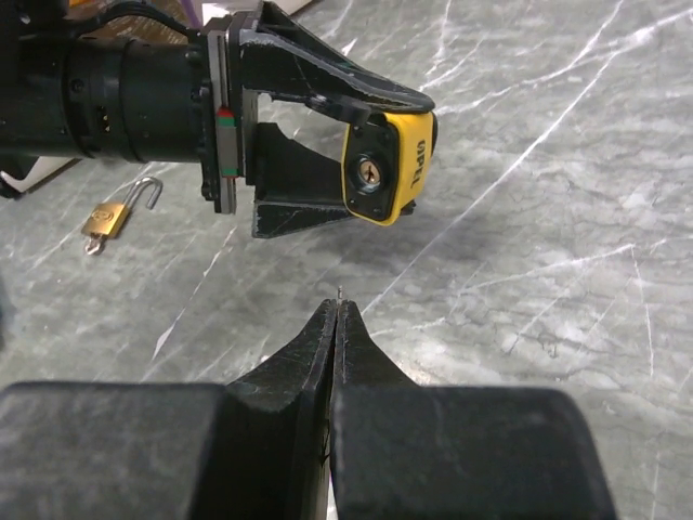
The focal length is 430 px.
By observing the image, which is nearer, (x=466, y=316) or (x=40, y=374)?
(x=466, y=316)

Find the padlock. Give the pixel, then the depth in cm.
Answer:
(392,165), 17.6 cm

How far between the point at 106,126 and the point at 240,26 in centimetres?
8.1

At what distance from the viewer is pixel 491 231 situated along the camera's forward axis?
254mm

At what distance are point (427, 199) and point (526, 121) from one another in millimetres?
87

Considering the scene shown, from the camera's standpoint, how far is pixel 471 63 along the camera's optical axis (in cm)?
33.2

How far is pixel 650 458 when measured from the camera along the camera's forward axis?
0.580 ft

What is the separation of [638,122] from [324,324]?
25.0 centimetres

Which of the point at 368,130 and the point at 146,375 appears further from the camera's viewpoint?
the point at 146,375

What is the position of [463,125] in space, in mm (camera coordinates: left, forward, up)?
(-78, 303, 94)

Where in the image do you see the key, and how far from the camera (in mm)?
(341, 290), 268 mm

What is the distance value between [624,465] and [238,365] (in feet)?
0.68

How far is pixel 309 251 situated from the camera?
292 millimetres

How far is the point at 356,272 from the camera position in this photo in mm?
271

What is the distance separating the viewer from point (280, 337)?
0.27m

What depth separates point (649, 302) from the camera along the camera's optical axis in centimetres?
20.6

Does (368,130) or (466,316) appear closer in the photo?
(368,130)

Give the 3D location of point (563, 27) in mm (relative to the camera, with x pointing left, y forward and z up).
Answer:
(-158, 319, 174)

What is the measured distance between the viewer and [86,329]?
328mm
